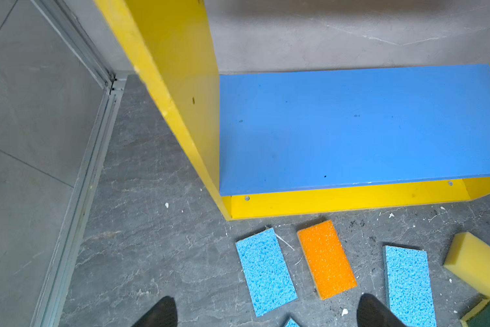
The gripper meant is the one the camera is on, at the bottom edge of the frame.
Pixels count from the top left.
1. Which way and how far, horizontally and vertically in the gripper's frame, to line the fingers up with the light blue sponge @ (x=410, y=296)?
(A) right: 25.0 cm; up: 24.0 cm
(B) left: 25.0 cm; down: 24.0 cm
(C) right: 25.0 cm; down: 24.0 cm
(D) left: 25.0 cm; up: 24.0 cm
C
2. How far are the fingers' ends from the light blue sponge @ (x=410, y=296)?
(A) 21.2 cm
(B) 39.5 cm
B
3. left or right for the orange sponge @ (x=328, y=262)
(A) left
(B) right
B
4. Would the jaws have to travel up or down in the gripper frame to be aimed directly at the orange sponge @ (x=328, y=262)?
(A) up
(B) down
B
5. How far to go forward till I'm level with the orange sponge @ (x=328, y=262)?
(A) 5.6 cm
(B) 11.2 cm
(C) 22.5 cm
C
